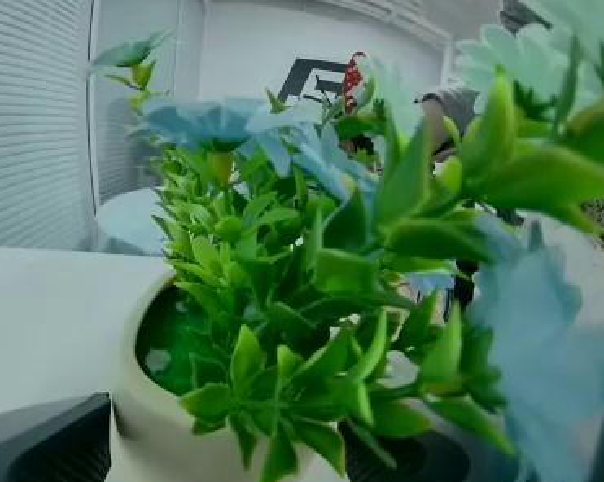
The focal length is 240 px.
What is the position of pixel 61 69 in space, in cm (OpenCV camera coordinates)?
(-58.0, -49.9, 38.7)

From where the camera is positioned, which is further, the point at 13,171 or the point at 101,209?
the point at 101,209

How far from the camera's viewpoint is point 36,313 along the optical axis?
13.3 cm

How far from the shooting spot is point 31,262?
0.630 feet

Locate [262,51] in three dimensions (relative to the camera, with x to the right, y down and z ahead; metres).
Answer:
(-0.312, -2.181, 2.499)

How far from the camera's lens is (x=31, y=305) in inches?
5.44

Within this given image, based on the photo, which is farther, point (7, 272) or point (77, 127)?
point (77, 127)

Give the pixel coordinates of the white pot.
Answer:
(179, 455)

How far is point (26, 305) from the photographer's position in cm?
13.5

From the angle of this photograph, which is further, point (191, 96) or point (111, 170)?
point (191, 96)

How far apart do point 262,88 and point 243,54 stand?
1.476 ft

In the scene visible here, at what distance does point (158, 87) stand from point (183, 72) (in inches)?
26.88

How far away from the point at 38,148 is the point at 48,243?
0.837 ft

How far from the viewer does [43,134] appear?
37.5 cm

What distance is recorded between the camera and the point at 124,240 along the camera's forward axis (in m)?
0.411

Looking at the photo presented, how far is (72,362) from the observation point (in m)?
0.113

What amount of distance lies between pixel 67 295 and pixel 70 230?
584mm

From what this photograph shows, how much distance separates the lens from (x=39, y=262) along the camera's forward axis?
199mm
